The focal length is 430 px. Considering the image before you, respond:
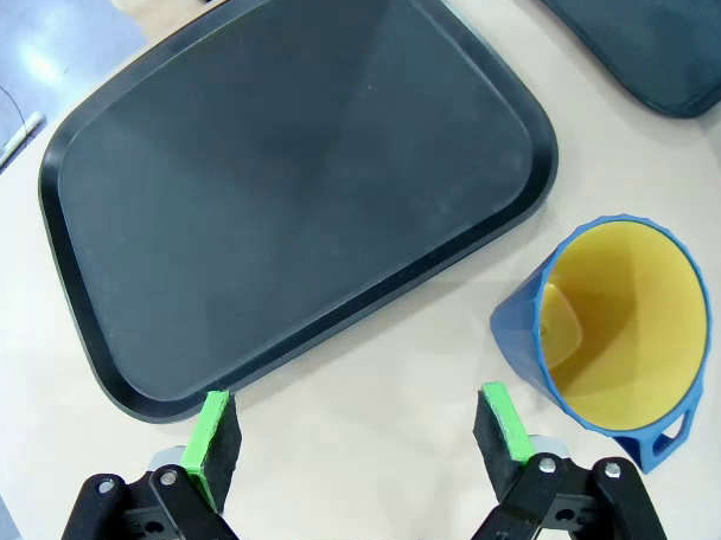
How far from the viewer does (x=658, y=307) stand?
15.6 centimetres

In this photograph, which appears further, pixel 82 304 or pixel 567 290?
pixel 82 304

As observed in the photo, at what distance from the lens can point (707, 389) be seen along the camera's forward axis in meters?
0.223

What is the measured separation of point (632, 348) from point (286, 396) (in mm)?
196

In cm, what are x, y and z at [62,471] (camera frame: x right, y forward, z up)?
(-24.1, 25.9, -16.2)

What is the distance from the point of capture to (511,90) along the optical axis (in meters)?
0.255

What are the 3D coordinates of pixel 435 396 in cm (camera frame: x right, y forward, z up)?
(4.5, 24.4, -7.4)

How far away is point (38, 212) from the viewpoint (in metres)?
0.292

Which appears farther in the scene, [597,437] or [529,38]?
[529,38]

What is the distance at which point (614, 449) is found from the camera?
226 mm

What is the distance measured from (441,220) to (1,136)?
2.112 meters

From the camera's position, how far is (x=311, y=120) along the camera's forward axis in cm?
27.2

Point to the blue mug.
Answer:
(625,321)

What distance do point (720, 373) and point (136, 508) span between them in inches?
13.50

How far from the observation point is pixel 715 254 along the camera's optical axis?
0.769ft

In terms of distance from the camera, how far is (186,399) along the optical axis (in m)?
0.252

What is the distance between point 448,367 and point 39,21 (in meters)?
2.475

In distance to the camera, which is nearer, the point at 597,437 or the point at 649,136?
the point at 597,437
